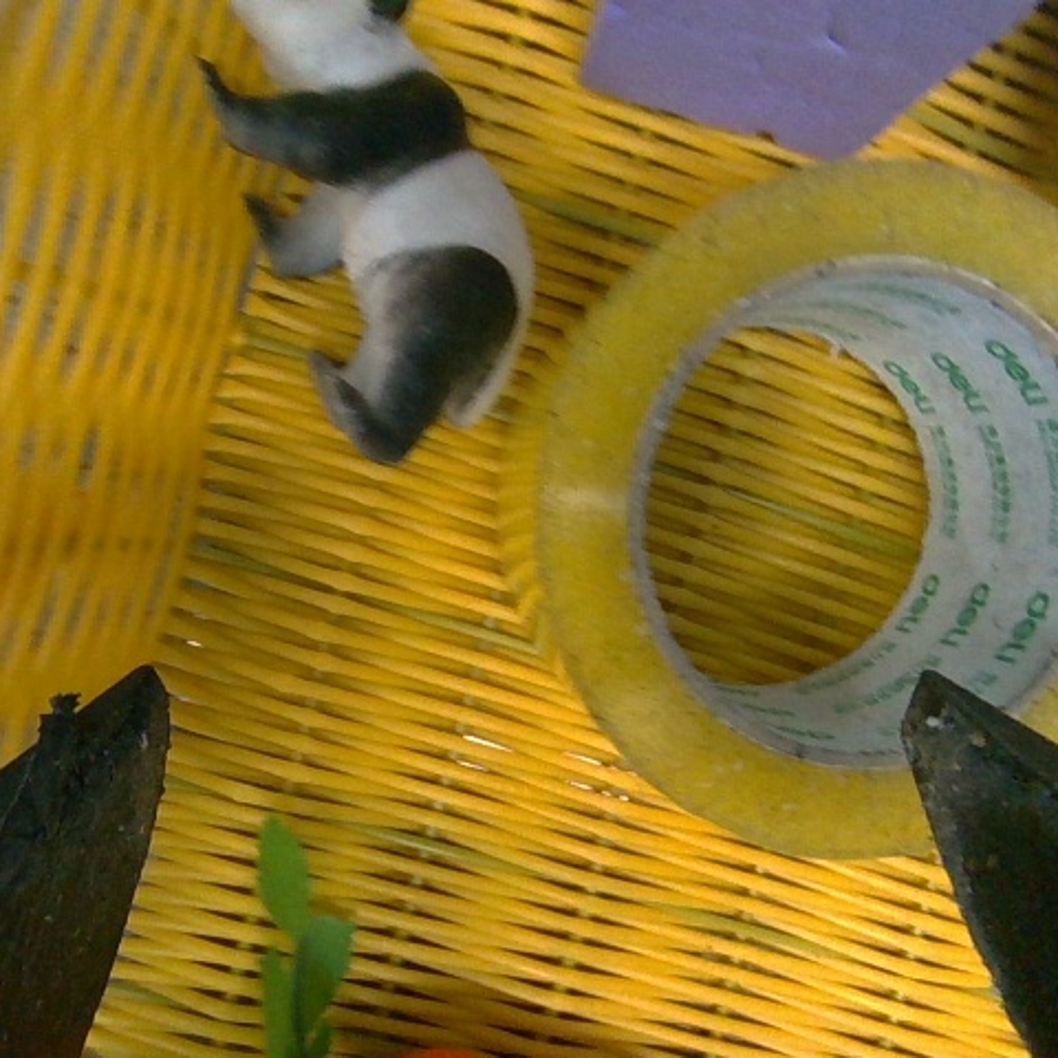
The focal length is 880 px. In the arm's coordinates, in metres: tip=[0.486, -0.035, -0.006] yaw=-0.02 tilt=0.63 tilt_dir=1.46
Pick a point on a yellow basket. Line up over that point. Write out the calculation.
Yellow basket: pixel (62, 428)
Going straight down, the gripper lands at: (462, 671)
Error right in the image ≈ -0.069 m
Error up in the image ≈ 0.039 m
Image right, in the arm's axes = (cos(yaw), sin(yaw)) = (cos(-0.02), sin(-0.02)) = (1.000, -0.020)
Image up, in the arm's axes = (-sin(yaw), cos(yaw)) = (0.020, 1.000)
Move = error right × image right + error up × image up = -0.069 × (1.000, -0.020) + 0.039 × (0.020, 1.000) = (-0.068, 0.040) m
Target = tip + move = (0.486, -0.035) + (-0.068, 0.040) = (0.418, 0.005) m
Distance to move = √((-0.068)² + 0.040²) = 0.079 m
Lined up before moving (within 0.02 m)? 0.079 ≥ 0.02, so no
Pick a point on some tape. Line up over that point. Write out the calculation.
Tape: pixel (988, 314)
Going straight down, the gripper lands at: (462, 671)
Error right in the image ≈ 0.079 m
Error up in the image ≈ 0.061 m
Image right, in the arm's axes = (cos(yaw), sin(yaw)) = (cos(-0.02), sin(-0.02)) = (1.000, -0.020)
Image up, in the arm's axes = (-sin(yaw), cos(yaw)) = (0.020, 1.000)
Move = error right × image right + error up × image up = 0.079 × (1.000, -0.020) + 0.061 × (0.020, 1.000) = (0.080, 0.059) m
Target = tip + move = (0.486, -0.035) + (0.080, 0.059) = (0.566, 0.024) m
Distance to move = √(0.080² + 0.059²) = 0.099 m
Lined up before moving (within 0.02 m)? 0.099 ≥ 0.02, so no
